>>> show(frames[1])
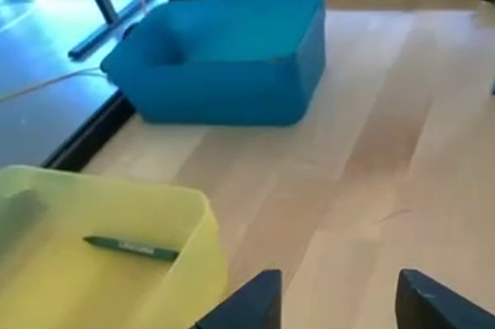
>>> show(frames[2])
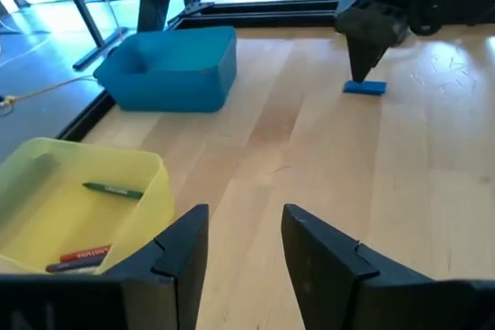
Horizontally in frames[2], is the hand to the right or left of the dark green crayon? right
